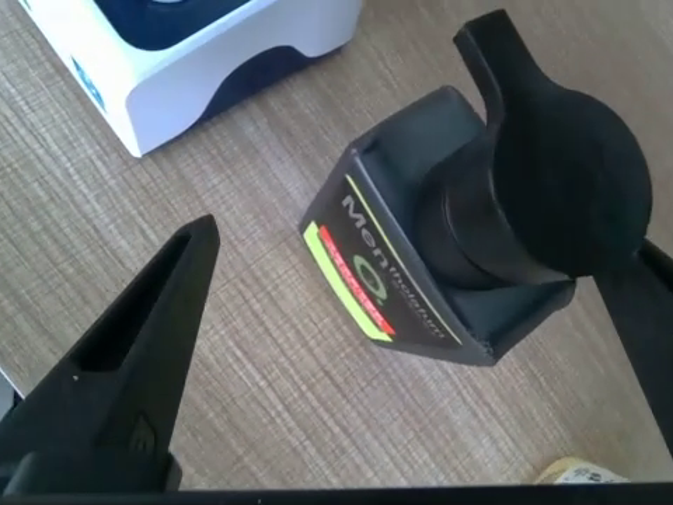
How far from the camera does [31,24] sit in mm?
201

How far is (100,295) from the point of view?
0.19 meters

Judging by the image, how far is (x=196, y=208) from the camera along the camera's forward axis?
0.20m

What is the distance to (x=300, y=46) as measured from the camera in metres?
0.20

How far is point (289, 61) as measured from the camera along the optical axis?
7.99 inches

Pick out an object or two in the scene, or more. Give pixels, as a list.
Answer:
- bottle [453, 246]
- scanner [194, 56]

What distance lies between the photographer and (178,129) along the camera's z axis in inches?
7.62

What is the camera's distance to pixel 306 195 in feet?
0.69

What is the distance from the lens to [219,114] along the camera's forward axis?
0.678 ft
